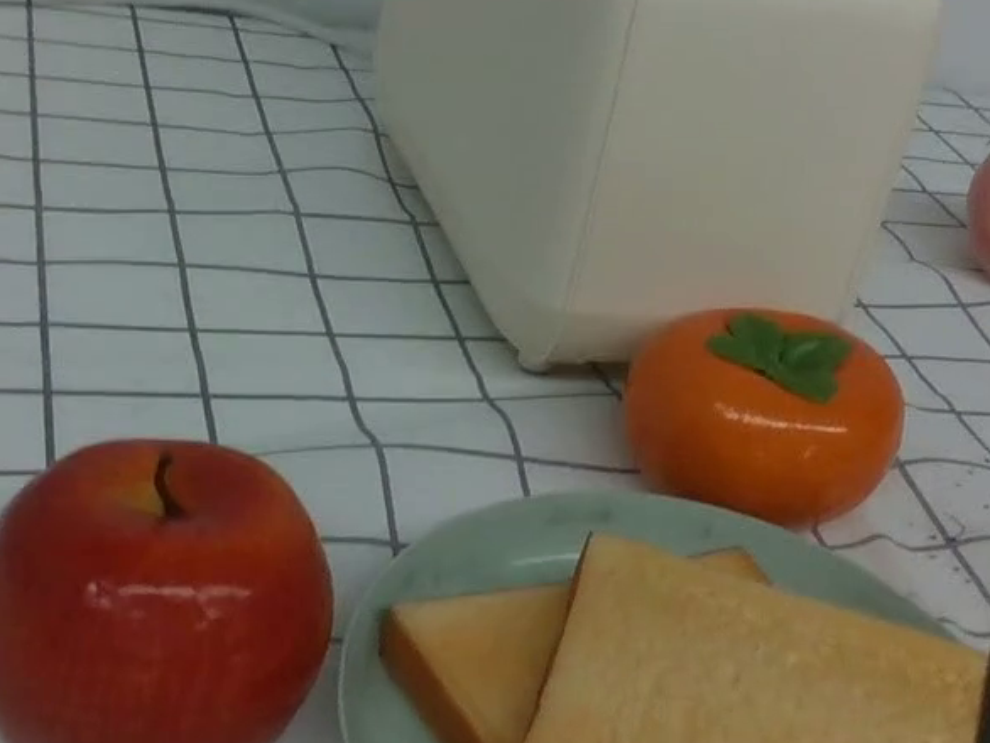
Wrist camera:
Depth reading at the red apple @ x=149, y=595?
Approx. 12.2 in.

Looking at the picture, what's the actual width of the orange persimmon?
Approx. 3.4 in.

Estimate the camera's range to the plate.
Approx. 17.2 in.

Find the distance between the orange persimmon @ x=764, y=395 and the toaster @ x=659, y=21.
Approx. 4.6 in.

